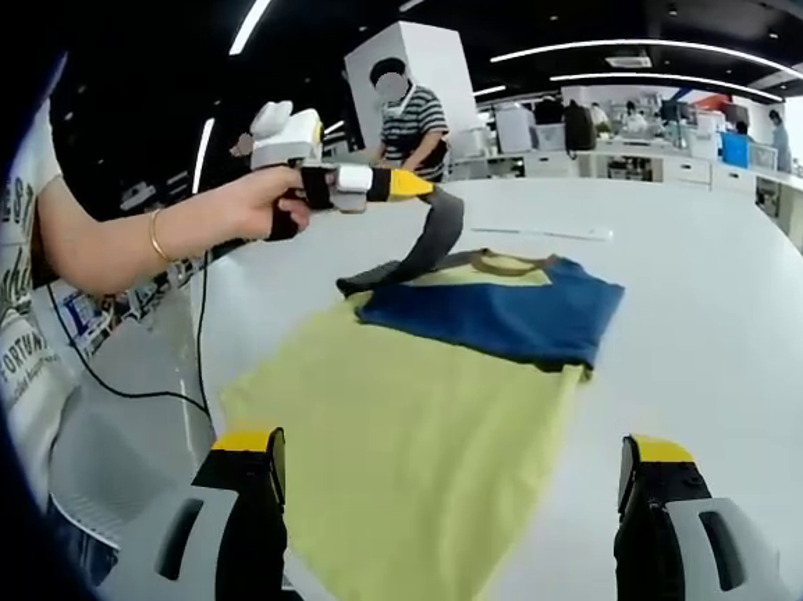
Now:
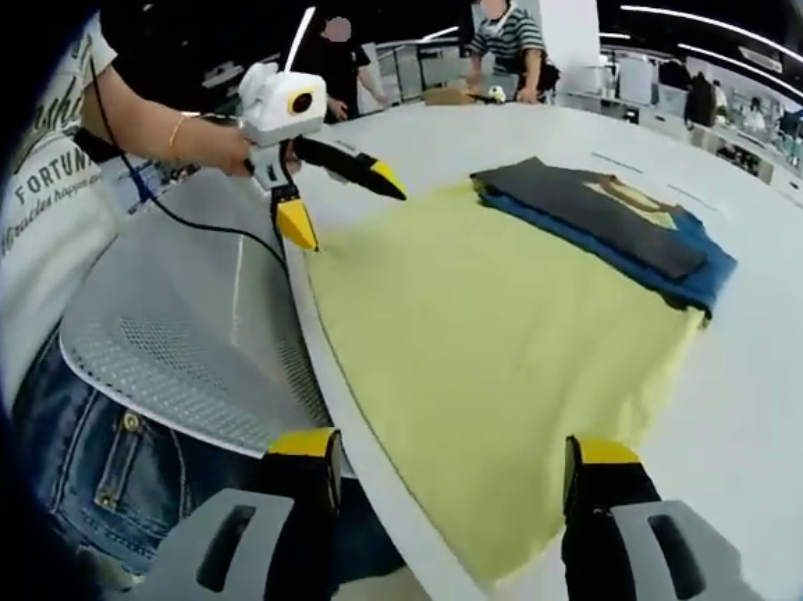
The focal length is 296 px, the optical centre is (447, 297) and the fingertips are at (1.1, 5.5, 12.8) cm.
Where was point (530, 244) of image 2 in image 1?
[401, 353]
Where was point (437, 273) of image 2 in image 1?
[319, 405]
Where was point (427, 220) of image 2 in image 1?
[309, 352]
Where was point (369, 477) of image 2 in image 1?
[299, 584]
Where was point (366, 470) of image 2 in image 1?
[296, 579]
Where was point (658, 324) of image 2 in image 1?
[533, 396]
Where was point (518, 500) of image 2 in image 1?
[419, 592]
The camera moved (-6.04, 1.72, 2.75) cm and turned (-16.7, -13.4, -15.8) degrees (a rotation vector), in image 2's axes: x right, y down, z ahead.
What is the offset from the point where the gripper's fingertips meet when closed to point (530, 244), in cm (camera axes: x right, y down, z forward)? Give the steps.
Match in image 1: (401, 353)
Lens distortion: too large to triangulate
Estimated depth ≈ 28.1 cm
Right of the camera ≈ 8.3 cm
Down from the camera ≈ -5.3 cm
From the fingertips = (right, down, depth) − fingertips = (8.3, -5.3, 28.1) − (1.1, 5.5, 12.8) = (7.2, -10.8, 15.3) cm
Would closing now pinch that exact spot? no
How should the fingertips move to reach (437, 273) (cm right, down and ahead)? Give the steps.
Match in image 1: (319, 405)
Lens distortion: too large to triangulate
Estimated depth ≈ 25.8 cm
Right of the camera = (x − centre x) × depth ÷ focal length = (437 − 447) × 25.8 ÷ 296 = -0.9 cm
Down from the camera = (y − centre y) × depth ÷ focal length = (273 − 297) × 25.8 ÷ 296 = -2.1 cm
From the fingertips = (right, down, depth) − fingertips = (-0.9, -2.1, 25.8) − (1.1, 5.5, 12.8) = (-2.0, -7.6, 13.0) cm
Would closing now pinch that exact spot? no
